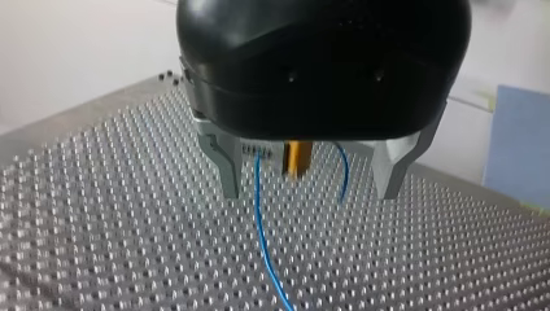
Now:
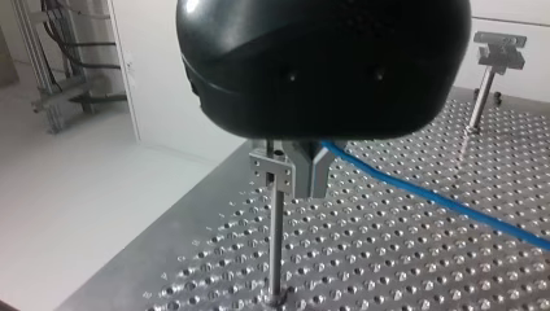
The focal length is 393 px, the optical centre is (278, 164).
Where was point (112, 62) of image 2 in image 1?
out of view
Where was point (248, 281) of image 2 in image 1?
out of view
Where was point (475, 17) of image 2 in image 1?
hidden
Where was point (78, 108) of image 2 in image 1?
out of view
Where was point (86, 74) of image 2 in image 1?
out of view
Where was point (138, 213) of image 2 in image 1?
out of view
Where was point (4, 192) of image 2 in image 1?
out of view
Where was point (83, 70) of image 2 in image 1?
out of view
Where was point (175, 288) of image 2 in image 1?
out of view
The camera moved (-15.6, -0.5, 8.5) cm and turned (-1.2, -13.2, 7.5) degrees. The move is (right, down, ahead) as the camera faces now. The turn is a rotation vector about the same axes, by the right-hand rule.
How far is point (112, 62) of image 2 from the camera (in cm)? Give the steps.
Same point in image 1: out of view, so can't triangulate
Depth ≈ 194.9 cm
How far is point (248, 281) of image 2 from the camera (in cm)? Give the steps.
Same point in image 1: out of view, so can't triangulate
Depth ≈ 30.3 cm
